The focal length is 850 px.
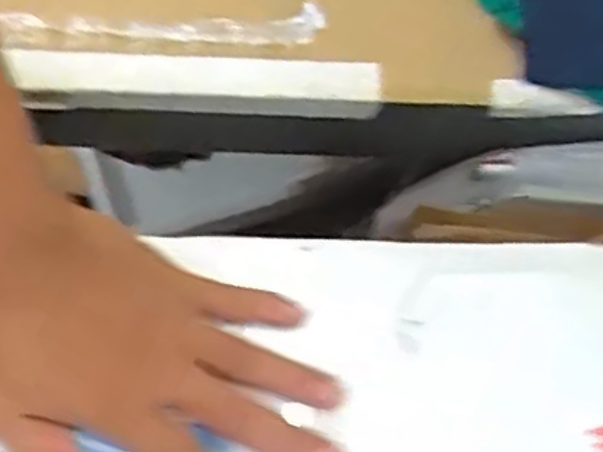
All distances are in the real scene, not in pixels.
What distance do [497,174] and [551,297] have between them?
0.136 meters

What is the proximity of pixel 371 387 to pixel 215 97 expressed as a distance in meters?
0.194

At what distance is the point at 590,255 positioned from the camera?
444 mm

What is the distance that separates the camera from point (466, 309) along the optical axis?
1.365ft

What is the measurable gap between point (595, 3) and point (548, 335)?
25.0 centimetres

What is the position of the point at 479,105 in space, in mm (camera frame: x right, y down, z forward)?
(102, -71, 517)

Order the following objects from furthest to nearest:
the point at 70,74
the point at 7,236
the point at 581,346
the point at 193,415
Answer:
1. the point at 70,74
2. the point at 581,346
3. the point at 193,415
4. the point at 7,236

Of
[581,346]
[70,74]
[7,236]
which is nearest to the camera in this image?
[7,236]

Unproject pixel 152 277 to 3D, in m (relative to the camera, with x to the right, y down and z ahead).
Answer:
(-0.067, 0.023, 0.378)

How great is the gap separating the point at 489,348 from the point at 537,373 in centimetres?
2.4

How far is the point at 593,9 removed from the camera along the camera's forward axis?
56.7cm

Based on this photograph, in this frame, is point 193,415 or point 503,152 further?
point 503,152

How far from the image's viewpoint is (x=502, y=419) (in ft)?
1.322

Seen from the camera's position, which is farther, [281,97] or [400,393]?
[281,97]

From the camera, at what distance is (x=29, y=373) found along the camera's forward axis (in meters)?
0.340

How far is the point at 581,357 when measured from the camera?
0.422 metres

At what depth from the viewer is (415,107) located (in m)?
0.510

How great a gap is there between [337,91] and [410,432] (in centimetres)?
20.3

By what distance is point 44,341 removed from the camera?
1.119 ft

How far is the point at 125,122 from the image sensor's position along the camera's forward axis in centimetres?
52.1

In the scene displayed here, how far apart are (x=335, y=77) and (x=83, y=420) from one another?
9.90 inches

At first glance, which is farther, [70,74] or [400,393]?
[70,74]

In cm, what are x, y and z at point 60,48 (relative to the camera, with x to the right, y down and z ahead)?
(-14.1, -10.4, 48.0)
